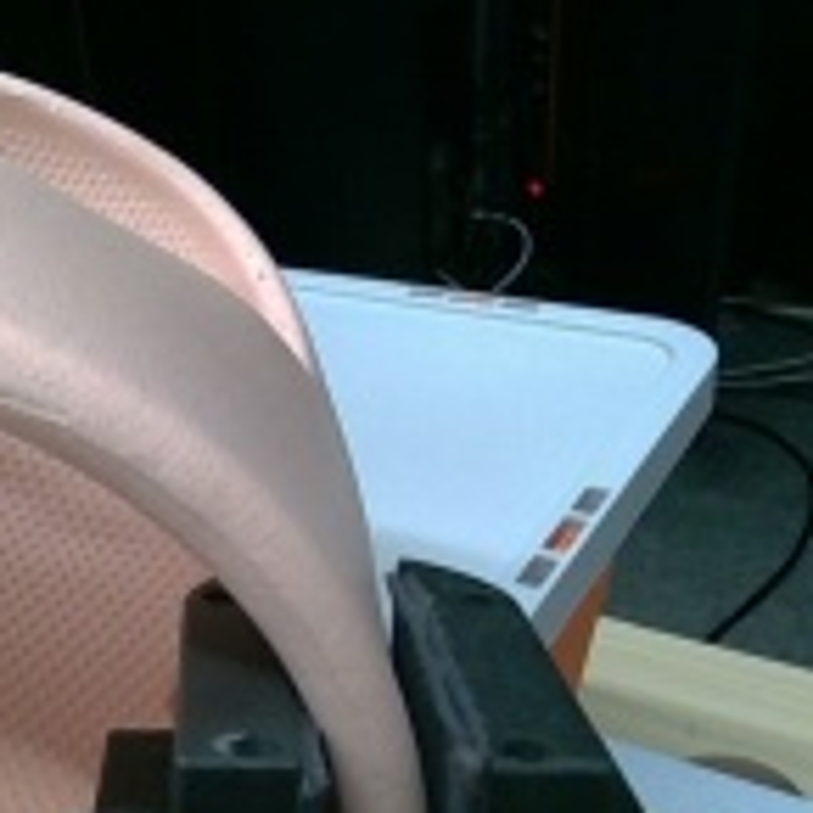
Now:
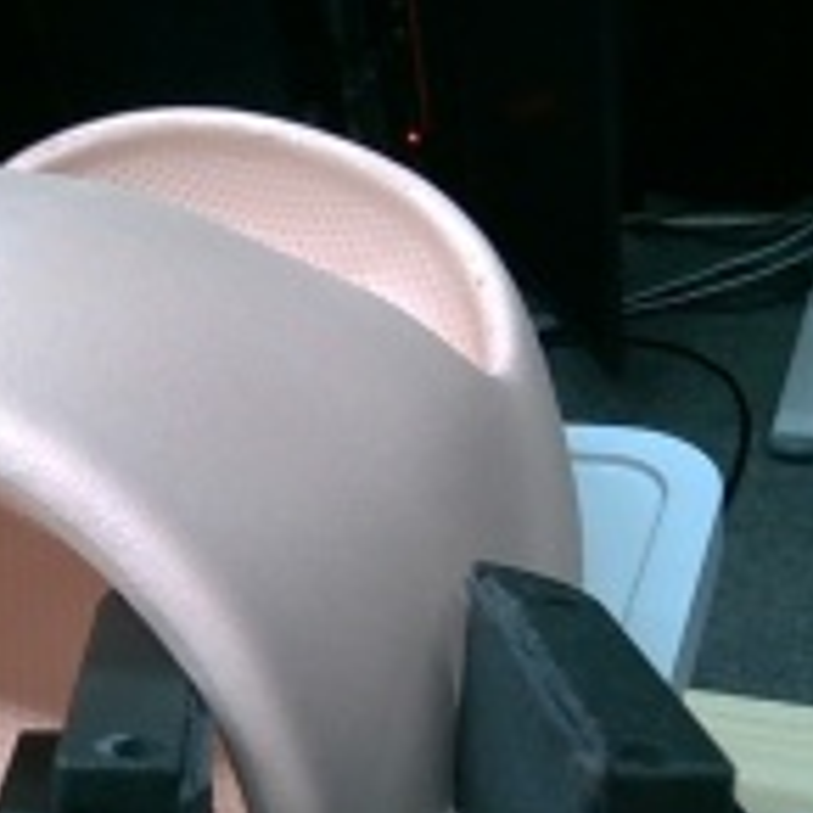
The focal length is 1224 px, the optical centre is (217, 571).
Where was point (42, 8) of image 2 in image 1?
[204, 11]
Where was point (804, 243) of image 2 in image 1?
out of view
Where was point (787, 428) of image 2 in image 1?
out of view
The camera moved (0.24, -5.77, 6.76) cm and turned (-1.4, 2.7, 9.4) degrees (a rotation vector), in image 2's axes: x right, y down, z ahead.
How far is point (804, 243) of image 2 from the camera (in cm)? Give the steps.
In image 1: out of view, so can't triangulate
Depth by eye ≈ 192.9 cm
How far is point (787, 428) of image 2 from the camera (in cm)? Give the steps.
In image 1: out of view, so can't triangulate
Depth by eye ≈ 157.1 cm
